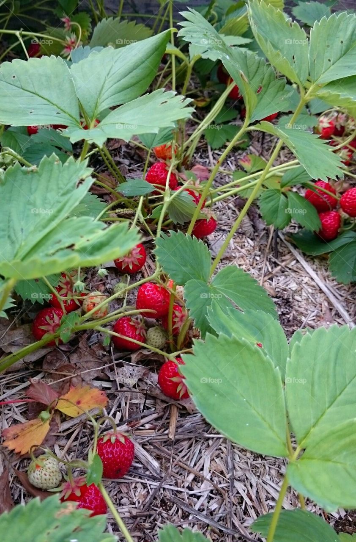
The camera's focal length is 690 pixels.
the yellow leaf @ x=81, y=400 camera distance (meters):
0.50
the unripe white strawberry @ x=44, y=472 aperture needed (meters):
0.02
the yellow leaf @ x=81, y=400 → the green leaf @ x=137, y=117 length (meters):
0.21
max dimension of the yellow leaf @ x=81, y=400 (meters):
0.04
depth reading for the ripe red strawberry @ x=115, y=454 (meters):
0.46
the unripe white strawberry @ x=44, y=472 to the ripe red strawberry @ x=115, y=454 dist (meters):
0.05
